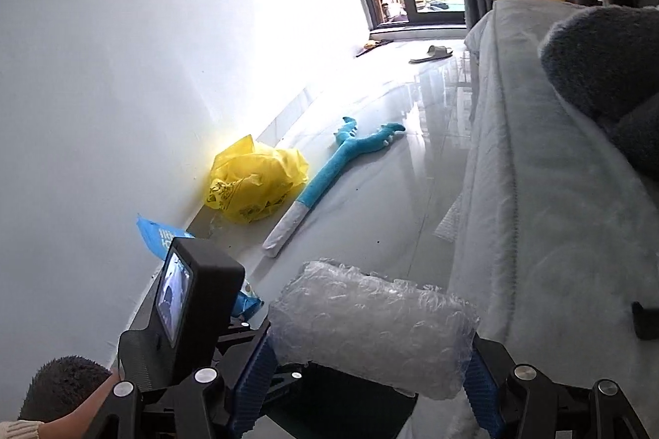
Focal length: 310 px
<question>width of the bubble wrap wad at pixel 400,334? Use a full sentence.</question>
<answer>The estimated width of the bubble wrap wad at pixel 400,334 is 0.035 metres.</answer>
